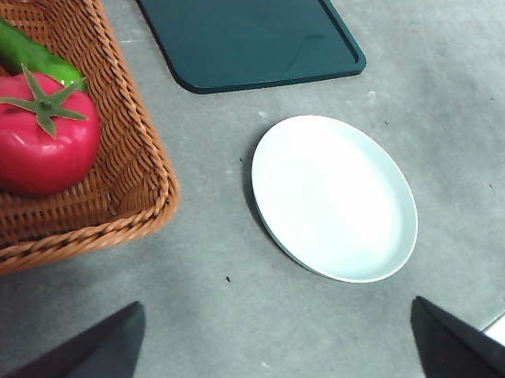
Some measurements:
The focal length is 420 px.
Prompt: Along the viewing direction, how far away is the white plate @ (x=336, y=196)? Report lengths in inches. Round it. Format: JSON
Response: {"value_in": 17}

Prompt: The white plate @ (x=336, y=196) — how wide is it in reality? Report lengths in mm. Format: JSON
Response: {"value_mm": 187}

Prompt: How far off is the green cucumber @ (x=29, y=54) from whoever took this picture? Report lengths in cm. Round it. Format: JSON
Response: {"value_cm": 32}

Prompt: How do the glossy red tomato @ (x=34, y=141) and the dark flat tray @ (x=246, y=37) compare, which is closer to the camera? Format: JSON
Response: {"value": "glossy red tomato"}

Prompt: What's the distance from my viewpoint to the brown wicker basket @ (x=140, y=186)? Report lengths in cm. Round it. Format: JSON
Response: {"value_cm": 30}

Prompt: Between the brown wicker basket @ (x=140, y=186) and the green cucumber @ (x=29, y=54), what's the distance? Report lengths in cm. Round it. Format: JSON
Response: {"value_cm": 14}

